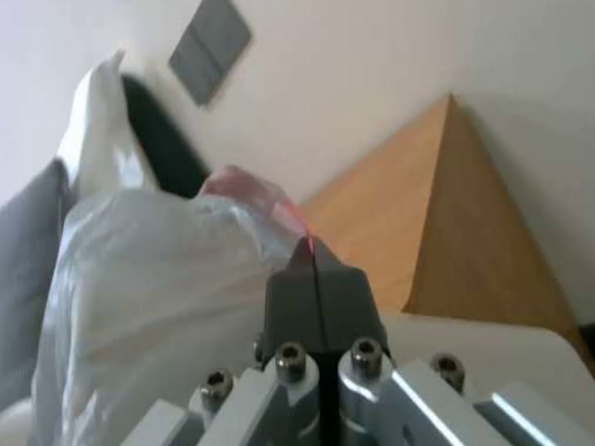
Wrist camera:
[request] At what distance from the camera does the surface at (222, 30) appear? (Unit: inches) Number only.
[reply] 26.1
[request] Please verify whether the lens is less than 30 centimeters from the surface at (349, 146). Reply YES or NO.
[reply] NO
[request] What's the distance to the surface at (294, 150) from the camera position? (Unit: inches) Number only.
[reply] 28.7
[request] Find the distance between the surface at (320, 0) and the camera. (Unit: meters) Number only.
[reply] 0.584
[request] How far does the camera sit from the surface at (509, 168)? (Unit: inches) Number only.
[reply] 23.4
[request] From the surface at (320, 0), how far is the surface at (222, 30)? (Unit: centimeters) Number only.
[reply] 18.4
